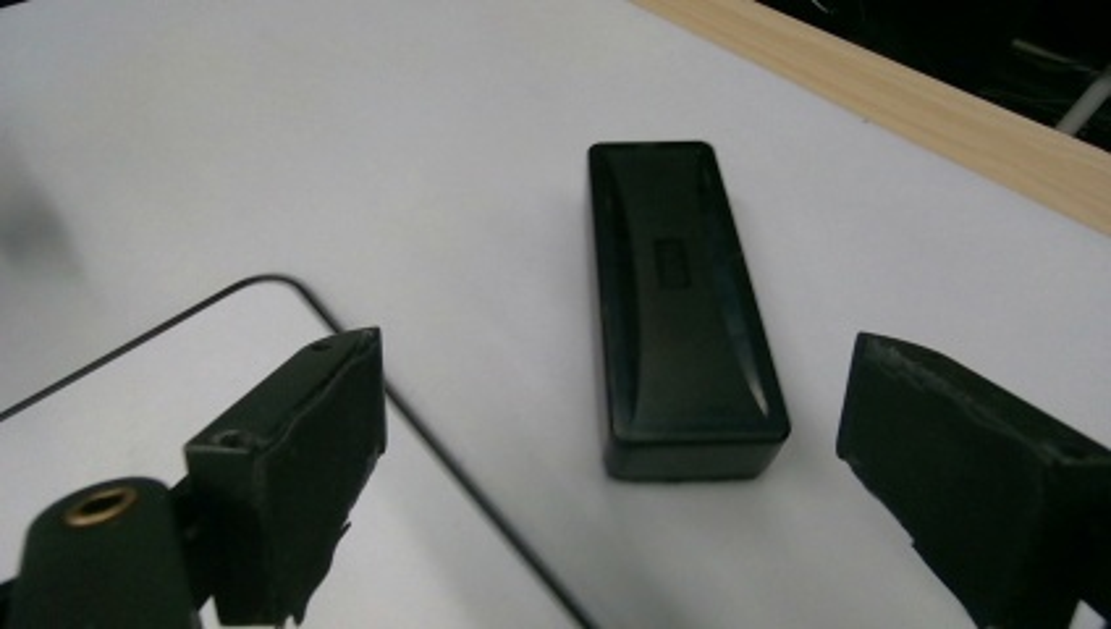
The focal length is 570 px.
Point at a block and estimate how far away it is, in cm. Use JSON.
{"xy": [679, 302], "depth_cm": 17.2}
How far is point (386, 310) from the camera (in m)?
0.208
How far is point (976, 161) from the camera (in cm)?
24.8
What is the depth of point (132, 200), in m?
0.245
